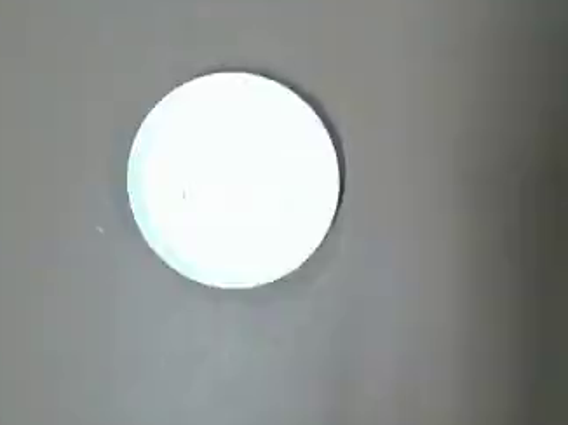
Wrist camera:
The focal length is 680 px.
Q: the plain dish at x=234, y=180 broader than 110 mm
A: yes
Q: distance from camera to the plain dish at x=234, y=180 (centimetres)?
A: Its depth is about 59.1 cm.
